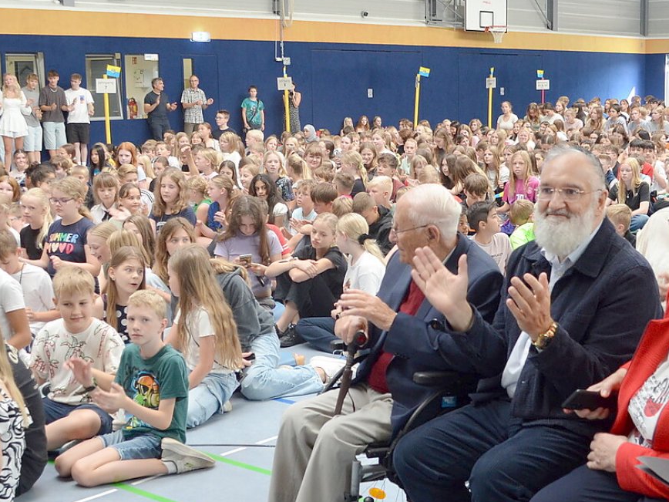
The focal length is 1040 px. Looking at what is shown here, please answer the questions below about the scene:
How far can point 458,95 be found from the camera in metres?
26.6

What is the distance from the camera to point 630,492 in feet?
9.76

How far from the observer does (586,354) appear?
3283 mm

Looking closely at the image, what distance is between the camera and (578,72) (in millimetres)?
30459

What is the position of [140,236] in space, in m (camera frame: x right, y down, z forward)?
(-1.42, -0.11, 7.52)

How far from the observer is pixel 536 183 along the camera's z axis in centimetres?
1121

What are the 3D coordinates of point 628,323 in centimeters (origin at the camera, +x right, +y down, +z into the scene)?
(95, 24, 343)

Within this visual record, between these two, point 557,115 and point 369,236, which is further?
point 557,115

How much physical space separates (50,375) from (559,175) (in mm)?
3519

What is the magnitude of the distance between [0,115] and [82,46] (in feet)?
6.89

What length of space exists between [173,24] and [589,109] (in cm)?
1042

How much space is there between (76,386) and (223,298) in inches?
39.0

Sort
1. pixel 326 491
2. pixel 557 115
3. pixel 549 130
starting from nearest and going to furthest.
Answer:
1. pixel 326 491
2. pixel 549 130
3. pixel 557 115

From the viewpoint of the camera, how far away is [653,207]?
1084cm

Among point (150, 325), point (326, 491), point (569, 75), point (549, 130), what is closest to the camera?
point (326, 491)

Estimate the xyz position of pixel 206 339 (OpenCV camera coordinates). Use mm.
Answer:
(-745, 518, 6017)

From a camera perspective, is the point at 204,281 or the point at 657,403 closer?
the point at 657,403

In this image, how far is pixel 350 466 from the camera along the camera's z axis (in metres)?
3.86

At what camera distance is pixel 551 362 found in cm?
324

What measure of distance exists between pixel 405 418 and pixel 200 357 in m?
2.56

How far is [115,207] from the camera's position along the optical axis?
922 centimetres

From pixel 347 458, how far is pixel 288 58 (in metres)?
18.7

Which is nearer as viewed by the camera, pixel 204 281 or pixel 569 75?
pixel 204 281
